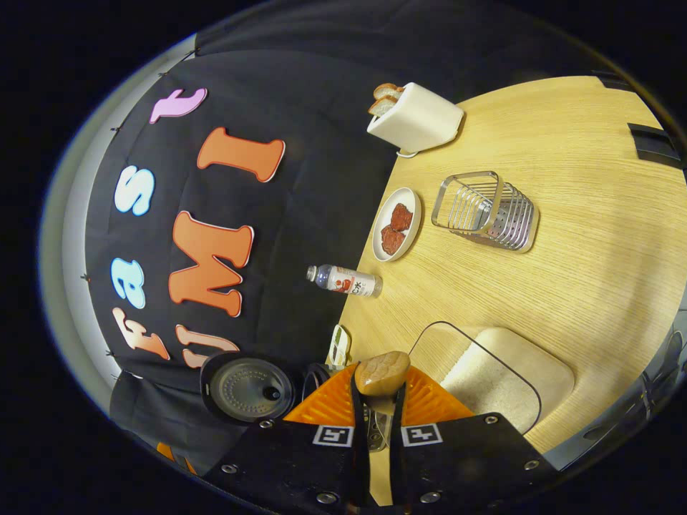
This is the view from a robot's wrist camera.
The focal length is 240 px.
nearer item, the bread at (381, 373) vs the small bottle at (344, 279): The bread
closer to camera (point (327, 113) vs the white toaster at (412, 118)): The white toaster at (412, 118)
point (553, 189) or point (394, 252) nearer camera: Point (553, 189)
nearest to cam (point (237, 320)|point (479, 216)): Point (479, 216)
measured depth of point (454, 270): 33.3 cm
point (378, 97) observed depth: 36.2 cm
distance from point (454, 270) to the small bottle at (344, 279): 25.8 cm
